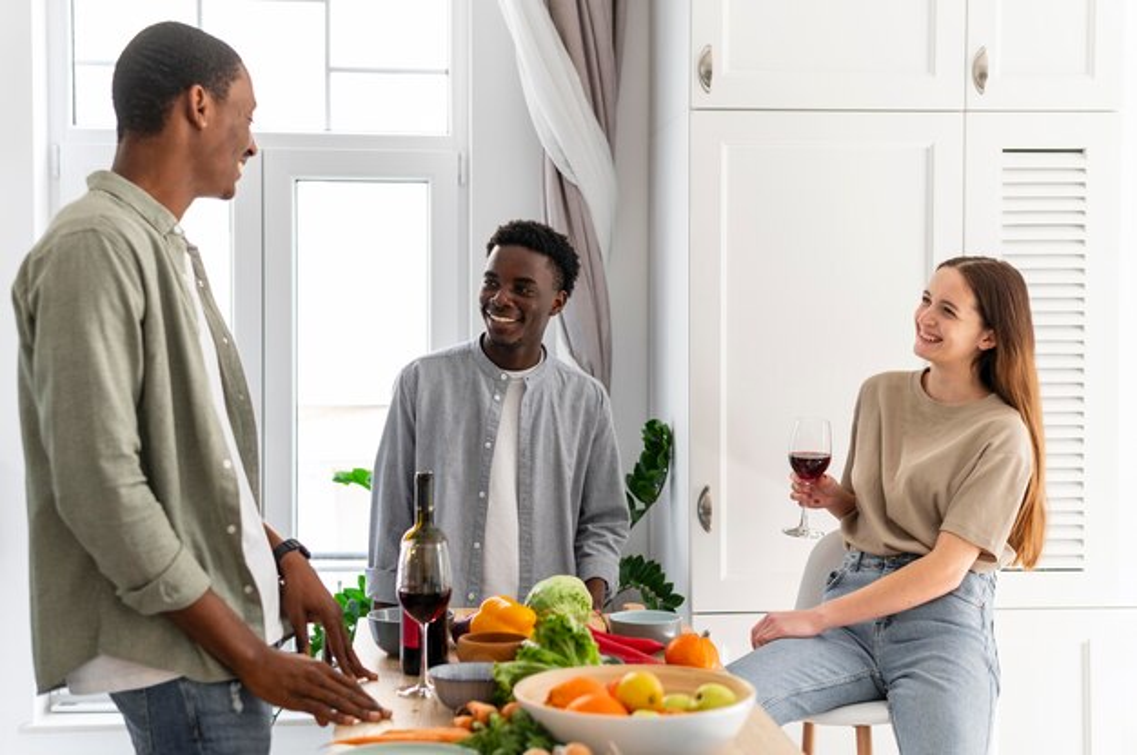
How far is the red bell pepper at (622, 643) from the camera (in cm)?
182.9
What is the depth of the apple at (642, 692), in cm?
138.0
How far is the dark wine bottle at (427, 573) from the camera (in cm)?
176.9
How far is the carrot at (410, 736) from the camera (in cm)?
148.9
